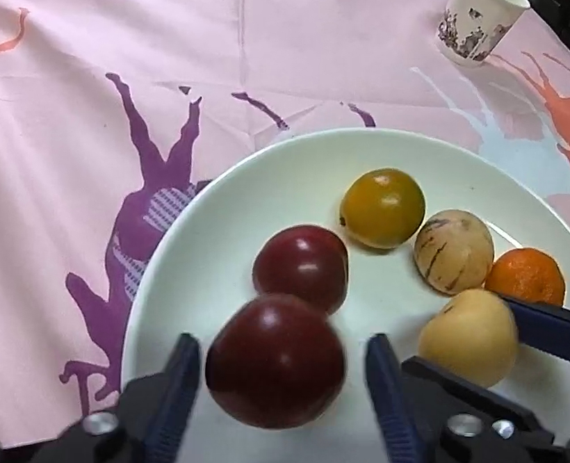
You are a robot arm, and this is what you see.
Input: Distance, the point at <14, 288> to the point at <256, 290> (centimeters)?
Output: It's about 11.4 centimeters.
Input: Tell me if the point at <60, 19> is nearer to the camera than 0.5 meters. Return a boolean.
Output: True
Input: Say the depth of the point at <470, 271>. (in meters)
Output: Somewhere near 0.186 meters.
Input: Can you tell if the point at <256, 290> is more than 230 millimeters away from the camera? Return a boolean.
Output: False
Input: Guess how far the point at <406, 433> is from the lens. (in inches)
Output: Its depth is about 3.0 inches.
